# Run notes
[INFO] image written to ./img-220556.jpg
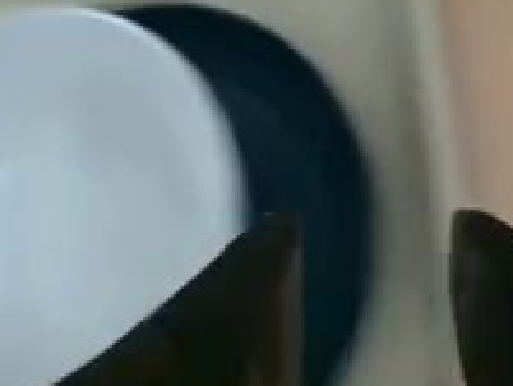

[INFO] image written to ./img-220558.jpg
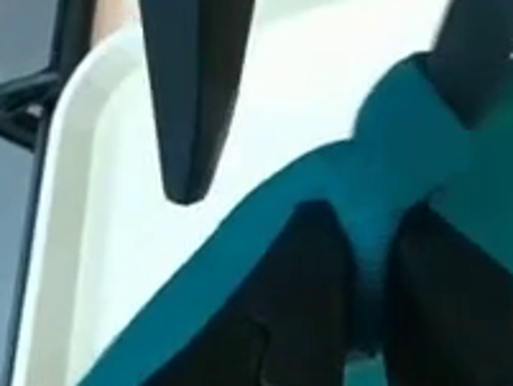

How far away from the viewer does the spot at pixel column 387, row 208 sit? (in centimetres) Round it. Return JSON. {"estimate_cm": 10}
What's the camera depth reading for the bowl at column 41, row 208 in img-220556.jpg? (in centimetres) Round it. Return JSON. {"estimate_cm": 34}
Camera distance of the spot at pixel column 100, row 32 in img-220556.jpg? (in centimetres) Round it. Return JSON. {"estimate_cm": 29}
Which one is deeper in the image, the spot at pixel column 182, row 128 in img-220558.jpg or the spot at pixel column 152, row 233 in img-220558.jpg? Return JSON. {"estimate": "spot at pixel column 152, row 233 in img-220558.jpg"}
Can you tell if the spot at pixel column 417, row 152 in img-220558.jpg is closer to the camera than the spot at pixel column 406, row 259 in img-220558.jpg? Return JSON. {"estimate": false}
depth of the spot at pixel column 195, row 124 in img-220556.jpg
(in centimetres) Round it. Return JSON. {"estimate_cm": 29}
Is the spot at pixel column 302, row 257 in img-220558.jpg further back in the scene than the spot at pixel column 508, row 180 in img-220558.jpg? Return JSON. {"estimate": false}
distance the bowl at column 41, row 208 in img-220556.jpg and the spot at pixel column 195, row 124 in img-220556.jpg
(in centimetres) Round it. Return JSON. {"estimate_cm": 9}
